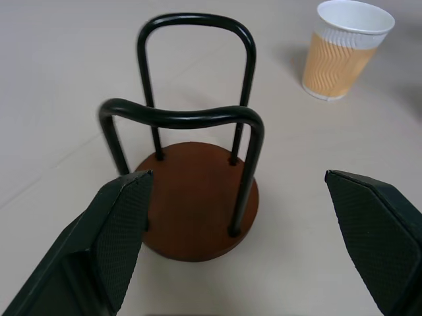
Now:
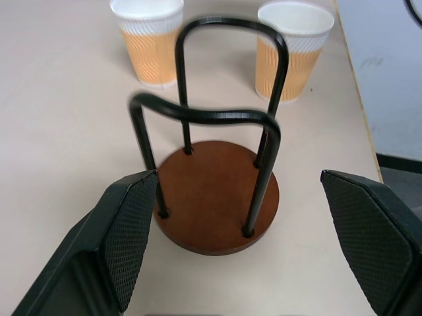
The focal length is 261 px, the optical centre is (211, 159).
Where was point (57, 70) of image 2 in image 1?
[222, 55]
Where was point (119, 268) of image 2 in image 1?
on the gripper
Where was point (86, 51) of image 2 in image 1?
hidden
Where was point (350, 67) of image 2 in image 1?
out of view
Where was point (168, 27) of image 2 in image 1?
[364, 42]
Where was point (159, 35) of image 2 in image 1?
[350, 48]
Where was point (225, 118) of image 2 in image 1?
moved
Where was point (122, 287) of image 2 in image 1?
on the gripper
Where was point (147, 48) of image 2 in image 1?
[330, 57]
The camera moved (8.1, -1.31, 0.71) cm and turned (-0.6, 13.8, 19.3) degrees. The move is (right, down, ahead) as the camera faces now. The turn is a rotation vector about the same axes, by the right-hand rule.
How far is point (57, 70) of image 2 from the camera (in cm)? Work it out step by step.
Same point in image 1: (222, 55)
Lens distortion: small
Corrected for the turn = (222, 55) rotated by (0.6, -13.8, -19.3) degrees = (122, 61)
Disparity in x = 122 - 57 = 65 px
Pixels from centre = 122 - 211 = -89 px
Depth = (focal length · move right - pixels from centre · move ahead) / disparity = (261 · 8.1 - (-89) · 0.71) / 65 = (2114.1 - (-63.19)) / 65 = 2177.29 / 65 = 33.5 cm
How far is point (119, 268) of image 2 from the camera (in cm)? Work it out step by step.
Same point in image 1: it moves with the camera, so can't triangulate
Depth ≈ 6.7 cm
